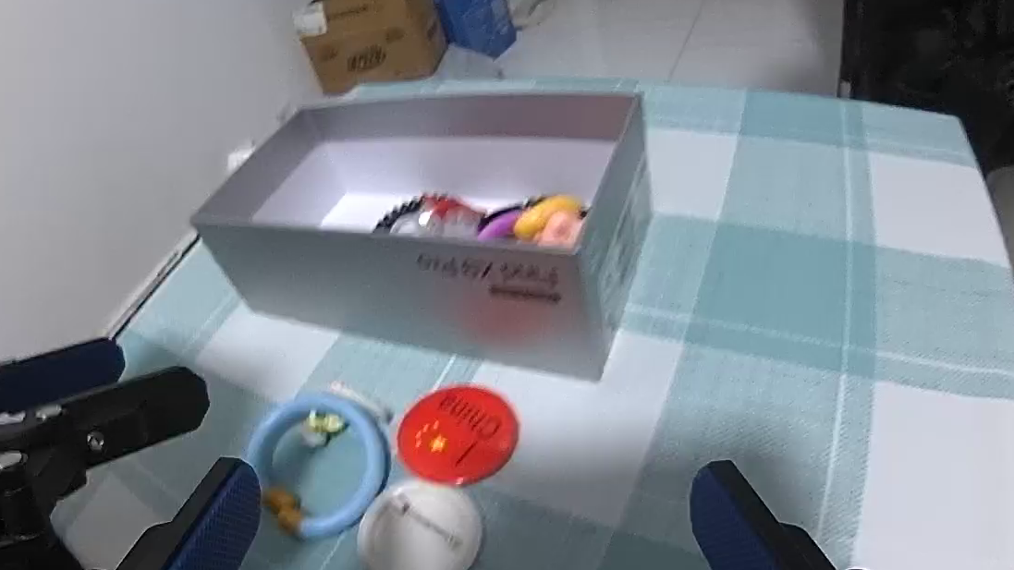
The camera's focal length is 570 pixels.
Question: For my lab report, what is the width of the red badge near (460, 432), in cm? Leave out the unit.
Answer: 4.2

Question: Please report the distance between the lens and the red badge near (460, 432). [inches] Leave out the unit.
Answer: 7.5

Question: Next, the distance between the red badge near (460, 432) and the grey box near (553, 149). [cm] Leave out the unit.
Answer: 13.0

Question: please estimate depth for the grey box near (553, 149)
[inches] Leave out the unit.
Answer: 9.6

